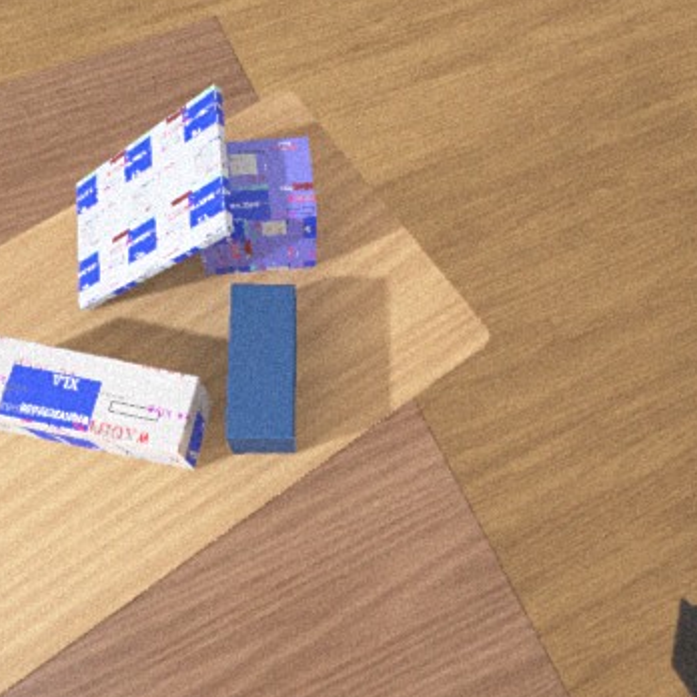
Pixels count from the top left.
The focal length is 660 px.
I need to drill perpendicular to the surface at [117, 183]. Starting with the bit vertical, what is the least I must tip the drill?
40°

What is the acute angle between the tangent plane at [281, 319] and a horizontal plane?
0°

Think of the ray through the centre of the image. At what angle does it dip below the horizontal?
70°

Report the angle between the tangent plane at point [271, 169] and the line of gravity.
90°

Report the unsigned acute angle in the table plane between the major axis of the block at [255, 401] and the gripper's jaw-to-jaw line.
88°

